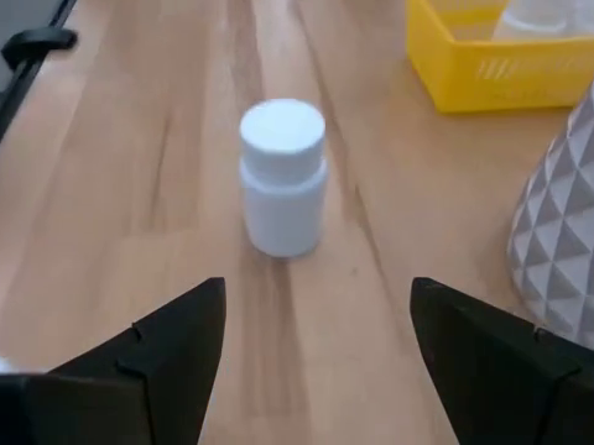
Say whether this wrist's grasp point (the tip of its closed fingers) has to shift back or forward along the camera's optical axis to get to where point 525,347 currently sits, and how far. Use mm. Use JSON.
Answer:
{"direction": "back", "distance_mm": 42}

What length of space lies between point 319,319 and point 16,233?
0.573 feet

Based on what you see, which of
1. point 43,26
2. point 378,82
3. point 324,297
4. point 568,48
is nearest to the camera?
point 324,297

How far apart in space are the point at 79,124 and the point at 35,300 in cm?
14.3

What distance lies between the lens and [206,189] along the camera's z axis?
240 millimetres

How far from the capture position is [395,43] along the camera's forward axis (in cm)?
35.7

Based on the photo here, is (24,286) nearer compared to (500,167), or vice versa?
(24,286)

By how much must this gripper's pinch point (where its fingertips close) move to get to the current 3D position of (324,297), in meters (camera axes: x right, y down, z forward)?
(0.008, 0.017, 0.086)

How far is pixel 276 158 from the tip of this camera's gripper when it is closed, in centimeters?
7.0

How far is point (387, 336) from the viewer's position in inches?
7.22

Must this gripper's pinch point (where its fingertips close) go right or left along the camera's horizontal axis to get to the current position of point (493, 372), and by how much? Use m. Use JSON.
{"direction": "right", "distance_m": 0.030}

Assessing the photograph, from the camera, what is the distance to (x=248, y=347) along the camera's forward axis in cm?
17.9

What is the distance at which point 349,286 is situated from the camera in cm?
20.0

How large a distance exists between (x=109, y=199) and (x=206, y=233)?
0.218 ft

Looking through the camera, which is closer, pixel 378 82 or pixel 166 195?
pixel 166 195

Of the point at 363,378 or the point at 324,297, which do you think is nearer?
the point at 363,378

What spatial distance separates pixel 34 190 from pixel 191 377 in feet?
0.716

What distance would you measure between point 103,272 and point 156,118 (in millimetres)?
131

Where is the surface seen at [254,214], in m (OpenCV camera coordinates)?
(-0.020, -0.004, 0.190)

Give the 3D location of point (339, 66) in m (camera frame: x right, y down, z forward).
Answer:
(0.035, -0.128, 0.332)

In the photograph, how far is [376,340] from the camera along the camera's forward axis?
182 millimetres

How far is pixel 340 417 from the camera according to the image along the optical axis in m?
0.161

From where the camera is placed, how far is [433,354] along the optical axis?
94 millimetres

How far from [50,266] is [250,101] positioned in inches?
6.90

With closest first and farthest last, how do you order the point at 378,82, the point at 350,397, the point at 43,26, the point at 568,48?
the point at 350,397 → the point at 568,48 → the point at 378,82 → the point at 43,26

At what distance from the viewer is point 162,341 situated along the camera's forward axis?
68mm

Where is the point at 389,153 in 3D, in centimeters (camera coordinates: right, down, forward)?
(5.9, -4.4, 26.4)
